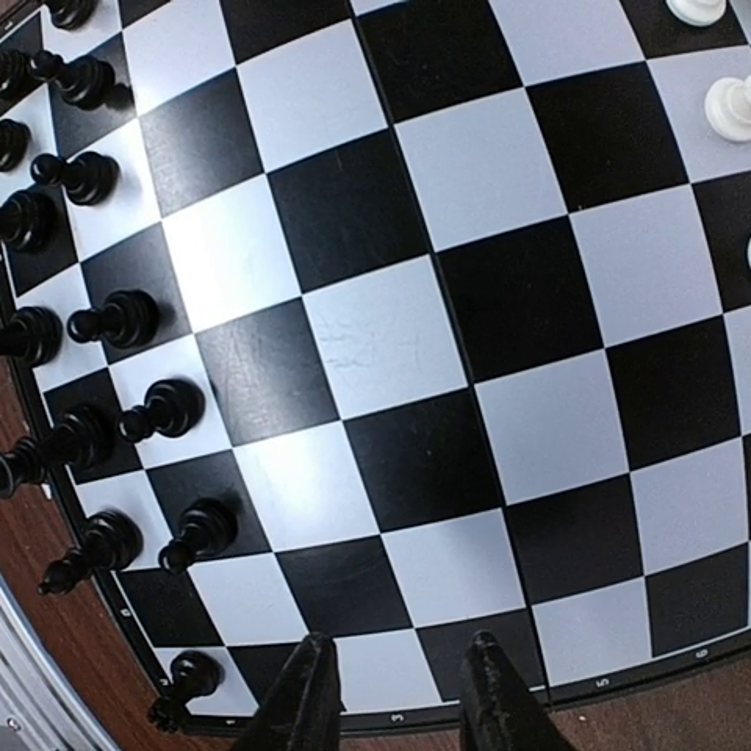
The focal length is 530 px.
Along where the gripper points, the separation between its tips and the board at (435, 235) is 0.057 m.
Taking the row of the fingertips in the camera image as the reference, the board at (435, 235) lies above it.
